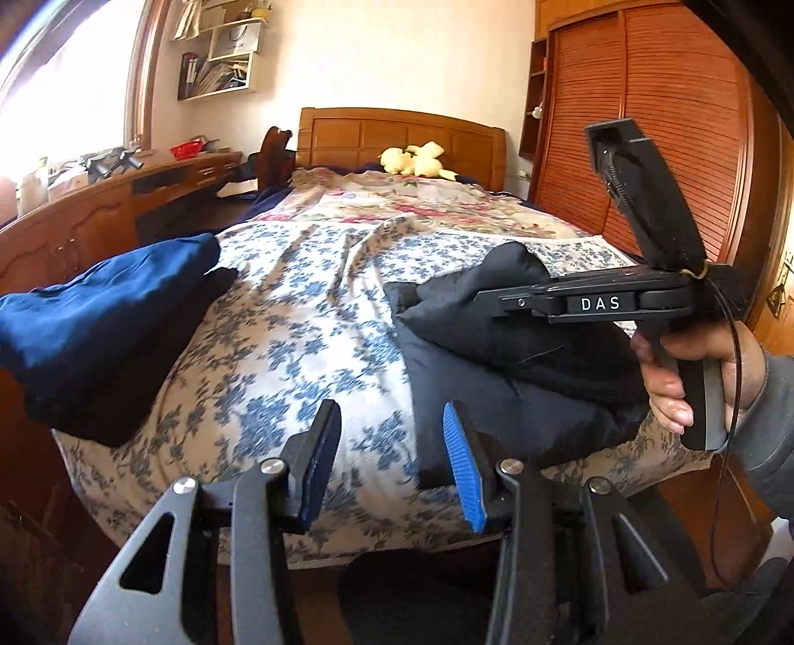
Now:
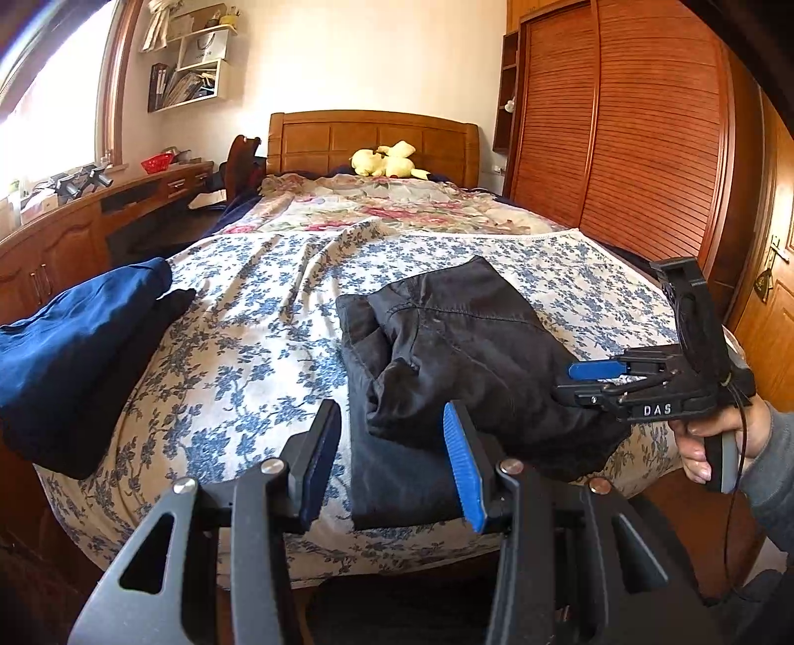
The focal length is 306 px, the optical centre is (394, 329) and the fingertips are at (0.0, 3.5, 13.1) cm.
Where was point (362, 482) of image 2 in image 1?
[429, 441]
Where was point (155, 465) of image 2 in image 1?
[203, 432]
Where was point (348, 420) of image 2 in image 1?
[407, 390]
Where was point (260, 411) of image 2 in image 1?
[319, 380]
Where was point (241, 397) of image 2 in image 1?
[298, 368]
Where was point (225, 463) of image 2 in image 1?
[284, 428]
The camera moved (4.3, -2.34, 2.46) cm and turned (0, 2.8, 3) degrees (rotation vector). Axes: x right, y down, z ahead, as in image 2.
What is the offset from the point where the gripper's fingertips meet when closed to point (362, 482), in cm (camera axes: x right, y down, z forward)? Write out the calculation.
Same point in image 1: (429, 441)
Lens distortion: too large to triangulate
Depth by eye ≈ 19.7 cm
Right of the camera ≈ -2.3 cm
Down from the camera ≈ 10.9 cm
From the fingertips = (right, down, depth) - fingertips = (-2.3, 10.9, 19.7) - (0.0, 3.5, 13.1) = (-2.3, 7.4, 6.6) cm
Between the fingers? no
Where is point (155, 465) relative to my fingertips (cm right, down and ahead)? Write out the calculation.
Same point in image 1: (203, 432)
Lens distortion: too large to triangulate
Depth by eye ≈ 20.5 cm
Right of the camera ≈ -23.1 cm
Down from the camera ≈ 13.1 cm
From the fingertips = (right, down, depth) - fingertips = (-23.1, 13.1, 20.5) - (0.0, 3.5, 13.1) = (-23.1, 9.6, 7.4) cm
Between the fingers? no
